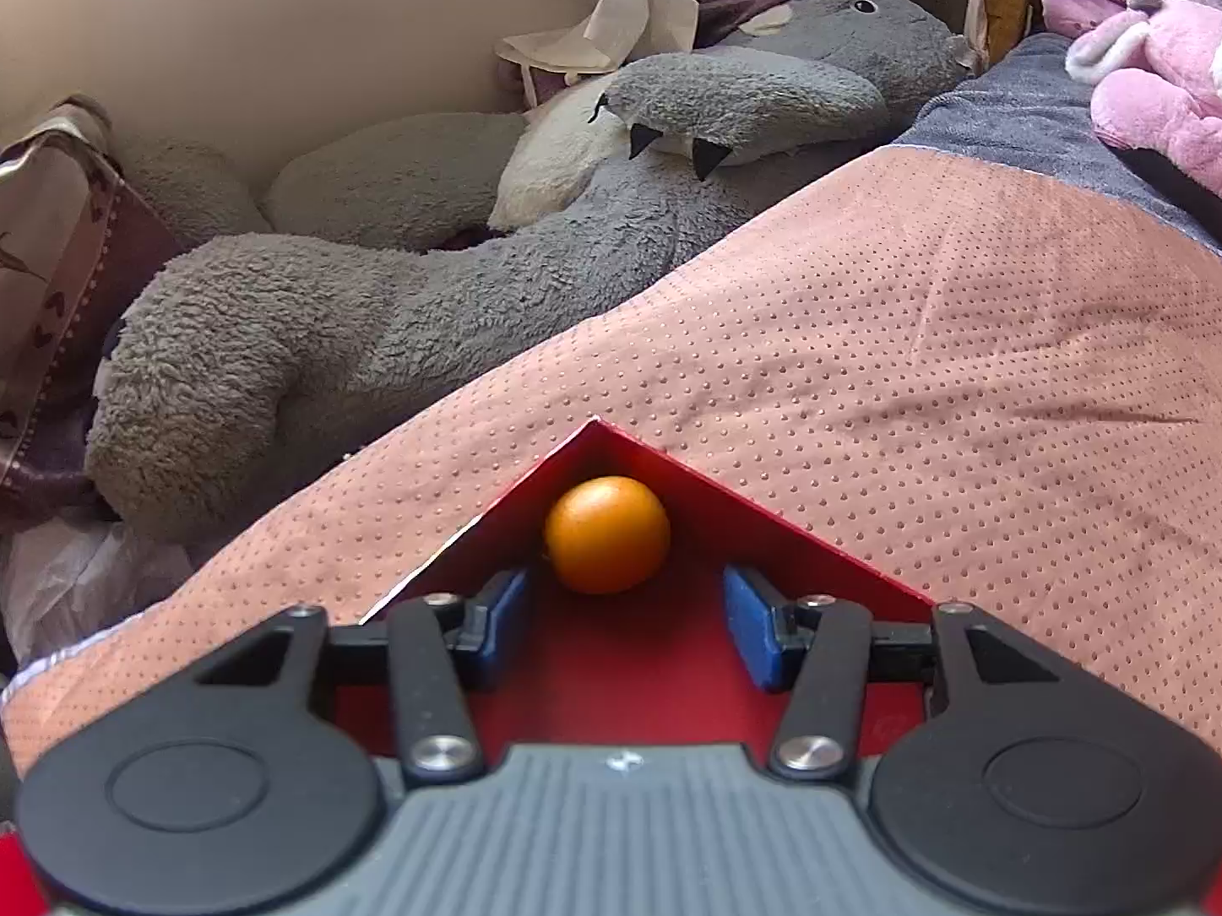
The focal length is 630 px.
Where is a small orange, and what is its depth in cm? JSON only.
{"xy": [608, 534], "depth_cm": 15.2}
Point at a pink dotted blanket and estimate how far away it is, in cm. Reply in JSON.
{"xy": [915, 374], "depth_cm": 21.8}
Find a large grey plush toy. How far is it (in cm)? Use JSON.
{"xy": [366, 323], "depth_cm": 58.3}
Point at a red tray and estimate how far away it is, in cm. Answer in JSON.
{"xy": [619, 686], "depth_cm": 15.2}
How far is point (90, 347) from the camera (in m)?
0.476
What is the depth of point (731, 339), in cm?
23.6
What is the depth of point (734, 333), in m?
0.238
